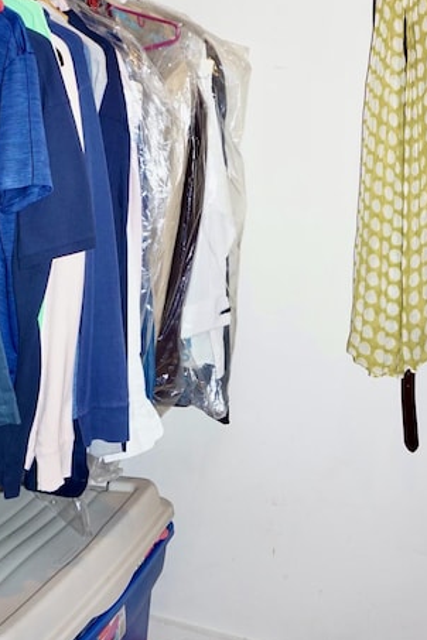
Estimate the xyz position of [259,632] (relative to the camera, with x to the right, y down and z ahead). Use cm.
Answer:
(11, 78, 241)

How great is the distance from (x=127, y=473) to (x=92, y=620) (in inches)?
23.3

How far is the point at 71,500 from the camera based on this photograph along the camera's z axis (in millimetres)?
2121

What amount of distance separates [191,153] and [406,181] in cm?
46

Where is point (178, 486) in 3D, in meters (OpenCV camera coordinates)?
(-0.09, 0.43, 2.43)

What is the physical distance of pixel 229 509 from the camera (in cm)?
238

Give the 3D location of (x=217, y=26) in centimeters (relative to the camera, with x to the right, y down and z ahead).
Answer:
(1, -73, 215)

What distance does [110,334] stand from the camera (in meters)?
1.65

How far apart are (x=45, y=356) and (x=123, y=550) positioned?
0.67 metres

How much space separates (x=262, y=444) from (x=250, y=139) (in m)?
0.76

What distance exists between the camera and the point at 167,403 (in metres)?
2.06

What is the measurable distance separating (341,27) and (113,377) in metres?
1.00

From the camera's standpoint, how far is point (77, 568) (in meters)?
1.90

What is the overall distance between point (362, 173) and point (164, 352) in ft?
1.94

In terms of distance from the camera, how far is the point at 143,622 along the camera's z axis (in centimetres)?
227

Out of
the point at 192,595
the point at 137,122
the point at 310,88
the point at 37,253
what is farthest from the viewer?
the point at 192,595

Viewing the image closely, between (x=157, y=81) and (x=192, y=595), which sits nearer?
(x=157, y=81)

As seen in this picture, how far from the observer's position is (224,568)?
7.92 ft

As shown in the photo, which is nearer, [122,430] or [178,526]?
[122,430]

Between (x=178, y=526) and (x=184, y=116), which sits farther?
(x=178, y=526)

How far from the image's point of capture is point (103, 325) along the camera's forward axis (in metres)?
1.64

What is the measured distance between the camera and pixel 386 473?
87.1 inches

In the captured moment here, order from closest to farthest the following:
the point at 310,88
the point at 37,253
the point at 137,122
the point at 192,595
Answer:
1. the point at 37,253
2. the point at 137,122
3. the point at 310,88
4. the point at 192,595
